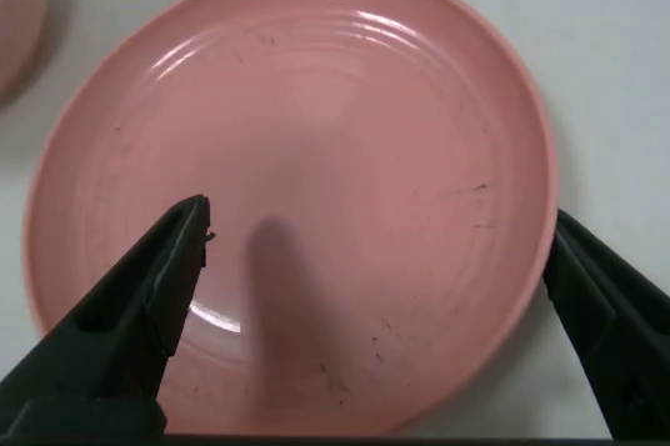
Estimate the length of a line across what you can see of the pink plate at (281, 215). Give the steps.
Physical span ≈ 17.6 cm
Edges: (26, 215), (554, 215)
Span in pixels = 554 - 26 = 528 px
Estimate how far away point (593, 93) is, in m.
0.16
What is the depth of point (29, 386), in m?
0.06
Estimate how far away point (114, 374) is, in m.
0.07
